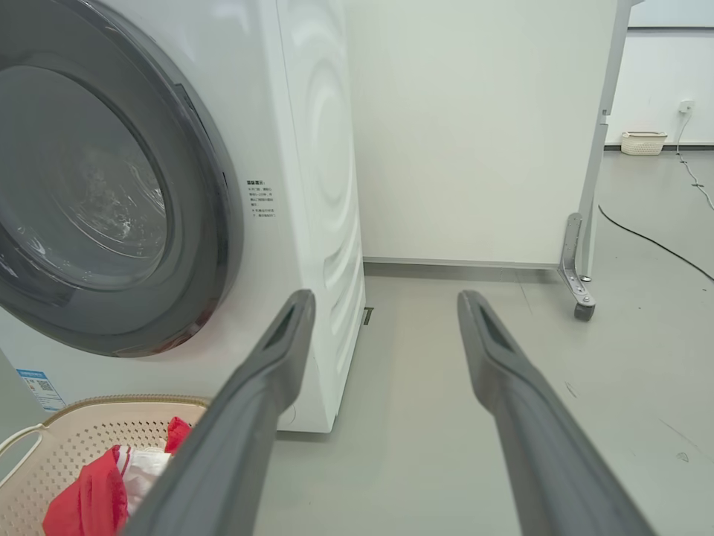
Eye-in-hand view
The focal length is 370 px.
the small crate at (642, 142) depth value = 2427 mm
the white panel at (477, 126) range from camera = 861 mm
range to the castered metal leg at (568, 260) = 973 mm
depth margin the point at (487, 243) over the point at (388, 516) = 497 mm
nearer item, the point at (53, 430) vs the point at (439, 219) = the point at (53, 430)
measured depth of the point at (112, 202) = 513 mm
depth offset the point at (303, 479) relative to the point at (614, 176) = -1412 mm
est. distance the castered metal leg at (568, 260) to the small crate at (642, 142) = 2202 mm
